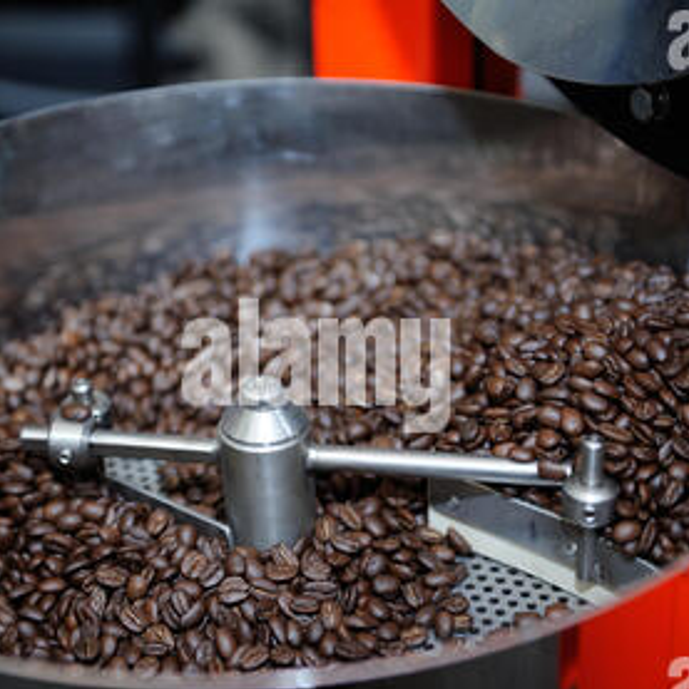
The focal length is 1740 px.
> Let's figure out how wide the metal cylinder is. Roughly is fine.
Approximately 3 centimeters
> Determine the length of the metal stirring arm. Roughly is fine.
Approximately 21 centimeters
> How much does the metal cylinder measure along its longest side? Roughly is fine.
Approximately 6 centimeters
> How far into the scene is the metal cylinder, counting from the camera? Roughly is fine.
Approximately 62 centimeters
